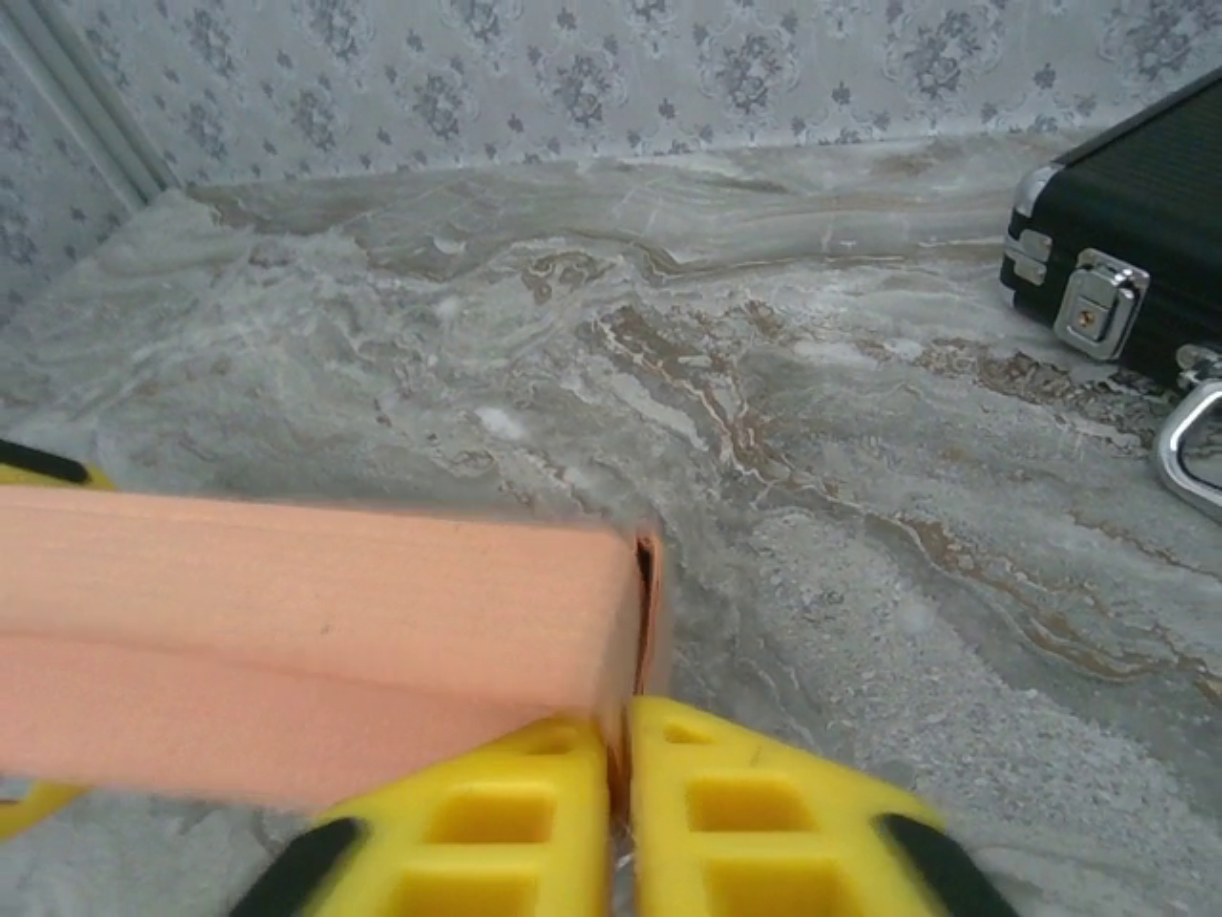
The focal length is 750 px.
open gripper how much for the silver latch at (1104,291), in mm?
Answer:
around 26mm
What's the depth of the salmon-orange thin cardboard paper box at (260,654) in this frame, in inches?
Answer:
around 3.6in
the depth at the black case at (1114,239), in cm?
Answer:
around 26.6cm
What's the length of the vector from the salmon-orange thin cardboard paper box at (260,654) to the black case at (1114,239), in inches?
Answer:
around 11.9in
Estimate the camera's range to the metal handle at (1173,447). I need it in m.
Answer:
around 0.253m
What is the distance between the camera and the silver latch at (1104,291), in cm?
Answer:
around 27.1cm
